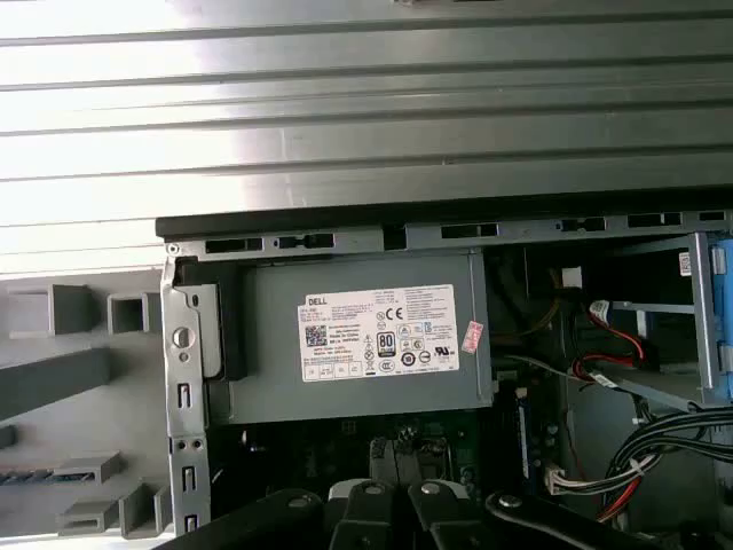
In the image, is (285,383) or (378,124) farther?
(378,124)

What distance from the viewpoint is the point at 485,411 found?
35.9 centimetres

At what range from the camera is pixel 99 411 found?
36.8cm

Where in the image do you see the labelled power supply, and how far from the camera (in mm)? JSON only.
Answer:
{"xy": [354, 338], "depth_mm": 223}

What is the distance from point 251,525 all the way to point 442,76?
0.384 metres

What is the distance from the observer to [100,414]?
14.49 inches

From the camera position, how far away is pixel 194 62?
38.5 cm

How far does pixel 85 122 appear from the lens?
381 millimetres

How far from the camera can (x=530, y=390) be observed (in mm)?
361

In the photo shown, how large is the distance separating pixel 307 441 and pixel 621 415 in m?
0.262

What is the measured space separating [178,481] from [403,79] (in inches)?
13.44

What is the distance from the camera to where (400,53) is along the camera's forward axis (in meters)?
0.387

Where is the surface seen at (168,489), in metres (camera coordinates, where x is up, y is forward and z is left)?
(-0.161, 0.346, 0.151)

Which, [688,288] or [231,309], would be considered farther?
[688,288]

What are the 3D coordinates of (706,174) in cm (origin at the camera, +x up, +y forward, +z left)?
(9.2, 38.6, -29.4)

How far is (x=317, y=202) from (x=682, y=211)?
0.839 feet

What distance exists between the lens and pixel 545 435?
1.172 ft

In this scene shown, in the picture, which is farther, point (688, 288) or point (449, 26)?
point (449, 26)
